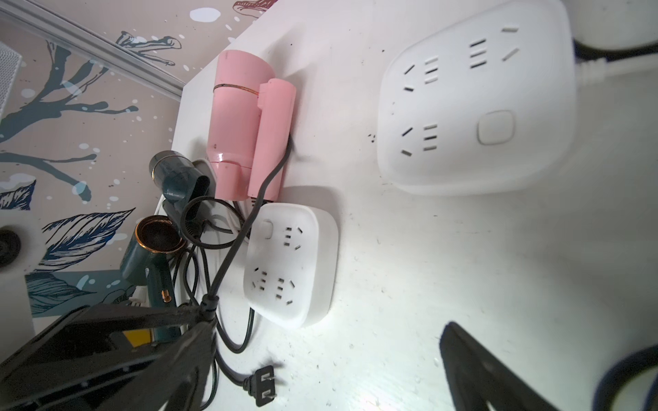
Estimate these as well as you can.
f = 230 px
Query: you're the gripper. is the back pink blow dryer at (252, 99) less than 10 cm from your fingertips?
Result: Nope.
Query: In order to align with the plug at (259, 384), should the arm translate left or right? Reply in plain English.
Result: To line up with the plug at (259, 384), the gripper must shift left.
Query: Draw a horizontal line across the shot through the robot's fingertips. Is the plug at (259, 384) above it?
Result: Nope.
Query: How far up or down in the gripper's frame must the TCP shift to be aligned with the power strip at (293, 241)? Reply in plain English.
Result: For the arm to point straight at the power strip at (293, 241), its up/down shift in the gripper's frame is 3.0 cm down.
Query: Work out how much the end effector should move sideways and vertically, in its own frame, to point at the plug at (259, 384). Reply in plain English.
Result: In the end effector's frame, pointing the fingers straight at the plug at (259, 384) calls for a shift of 6.6 cm left and 15.3 cm down.
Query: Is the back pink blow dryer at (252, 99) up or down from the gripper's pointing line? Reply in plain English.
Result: In the tool frame, pointing straight at the back pink blow dryer at (252, 99) requires the gripper to move up.
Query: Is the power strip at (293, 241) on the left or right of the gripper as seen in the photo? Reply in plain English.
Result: Relative to the end effector, the power strip at (293, 241) falls on the left.
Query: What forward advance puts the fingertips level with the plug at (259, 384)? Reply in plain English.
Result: Moving straight along its axis, the tool tip reaches the level of the plug at (259, 384) after 6.1 cm.
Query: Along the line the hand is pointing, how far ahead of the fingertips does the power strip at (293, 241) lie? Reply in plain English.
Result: To be level with the power strip at (293, 241), the gripper must still advance 10.3 cm.
